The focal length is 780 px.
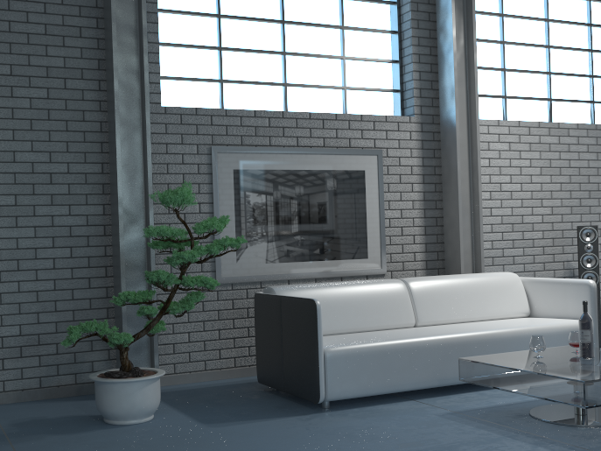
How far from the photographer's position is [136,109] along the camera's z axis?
522 centimetres

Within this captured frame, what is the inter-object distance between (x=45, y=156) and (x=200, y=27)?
5.28 feet

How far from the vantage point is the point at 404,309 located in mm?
5480

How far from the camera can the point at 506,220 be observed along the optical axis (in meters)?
6.99

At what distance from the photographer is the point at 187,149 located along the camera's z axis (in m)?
5.61

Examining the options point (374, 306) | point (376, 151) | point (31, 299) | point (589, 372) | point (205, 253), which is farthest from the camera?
point (376, 151)

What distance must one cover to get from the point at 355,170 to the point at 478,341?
1.85 m

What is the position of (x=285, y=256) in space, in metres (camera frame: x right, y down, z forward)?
(-0.12, 0.24, 5.94)

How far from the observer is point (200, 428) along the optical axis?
164 inches

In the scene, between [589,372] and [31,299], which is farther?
[31,299]

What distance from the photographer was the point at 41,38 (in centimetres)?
515

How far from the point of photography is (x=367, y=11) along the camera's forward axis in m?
6.62

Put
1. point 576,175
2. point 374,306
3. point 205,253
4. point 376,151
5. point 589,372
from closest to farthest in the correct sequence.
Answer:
point 589,372 → point 205,253 → point 374,306 → point 376,151 → point 576,175

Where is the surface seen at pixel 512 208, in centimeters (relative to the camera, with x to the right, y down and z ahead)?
(187, -14, 702)

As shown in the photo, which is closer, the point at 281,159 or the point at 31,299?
the point at 31,299

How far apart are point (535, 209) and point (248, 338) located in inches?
119

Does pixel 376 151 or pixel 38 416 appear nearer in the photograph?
pixel 38 416

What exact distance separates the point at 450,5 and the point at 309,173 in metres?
1.82

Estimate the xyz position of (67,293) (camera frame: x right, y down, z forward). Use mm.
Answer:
(-1581, 463, 5170)

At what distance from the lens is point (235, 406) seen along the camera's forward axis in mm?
4710

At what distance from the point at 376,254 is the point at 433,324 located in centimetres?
94

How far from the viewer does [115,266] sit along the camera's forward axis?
17.0 feet

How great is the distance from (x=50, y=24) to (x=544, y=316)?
411 centimetres
